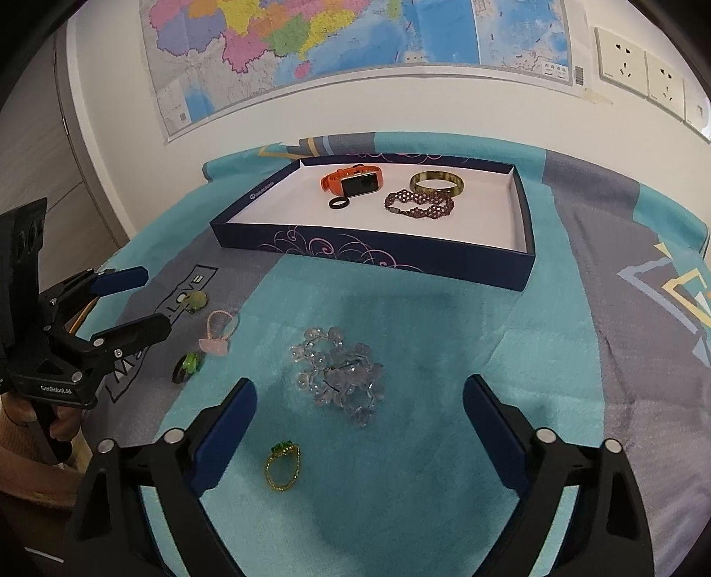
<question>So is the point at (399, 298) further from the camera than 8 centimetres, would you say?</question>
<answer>yep</answer>
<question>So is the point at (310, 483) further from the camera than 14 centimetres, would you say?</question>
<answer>nope</answer>
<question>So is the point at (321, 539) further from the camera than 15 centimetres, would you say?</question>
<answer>nope</answer>
